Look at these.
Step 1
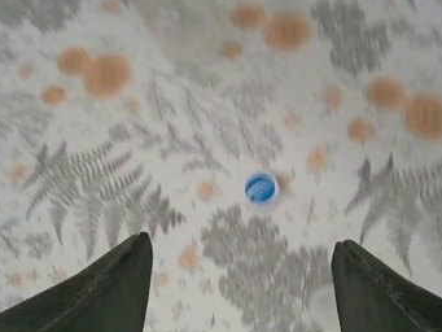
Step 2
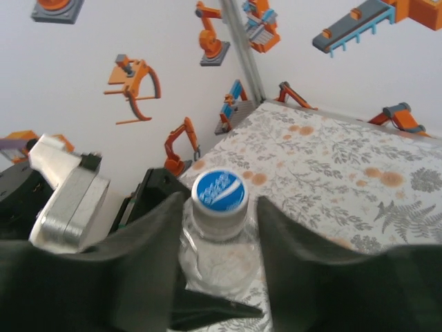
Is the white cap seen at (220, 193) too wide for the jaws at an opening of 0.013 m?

Yes

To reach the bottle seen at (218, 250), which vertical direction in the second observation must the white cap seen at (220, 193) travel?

Down

